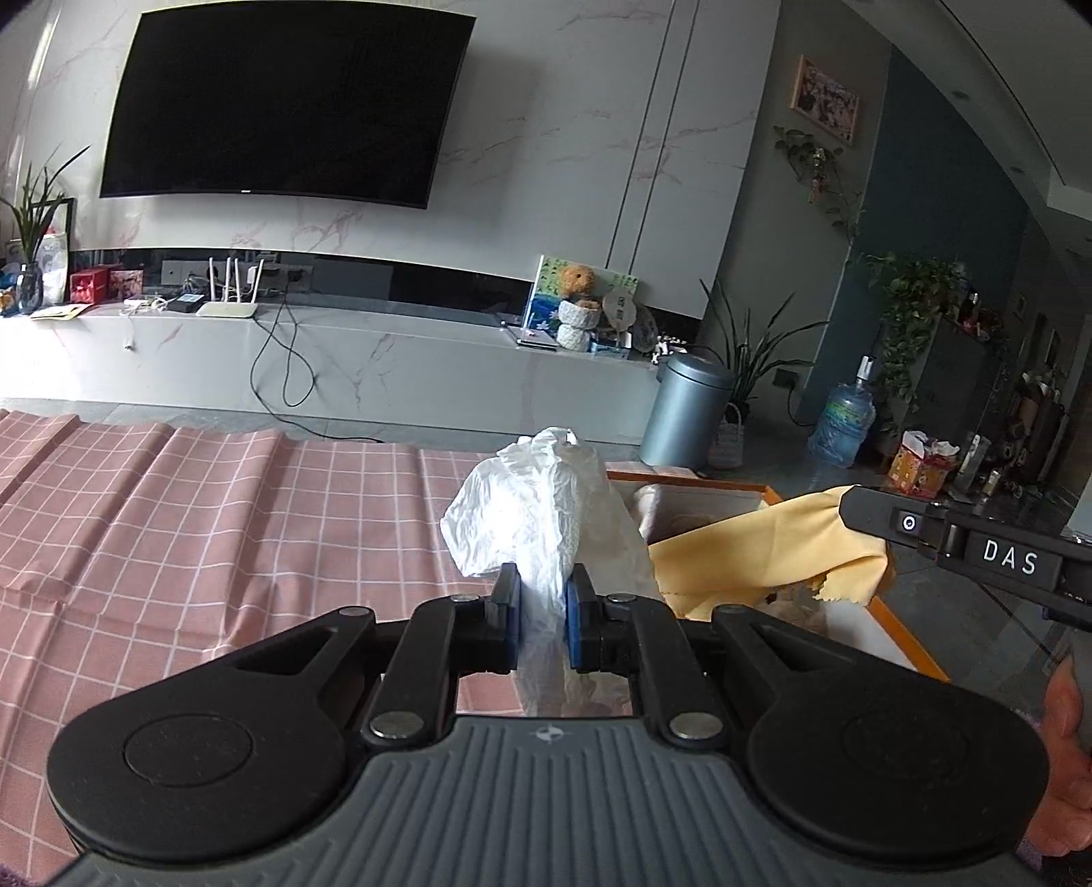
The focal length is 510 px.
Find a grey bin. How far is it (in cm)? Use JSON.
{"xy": [695, 389], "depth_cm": 154.9}
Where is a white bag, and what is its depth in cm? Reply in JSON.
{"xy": [540, 506], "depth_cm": 14.4}
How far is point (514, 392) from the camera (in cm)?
161.5
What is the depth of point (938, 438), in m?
2.267
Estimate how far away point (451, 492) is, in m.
0.561
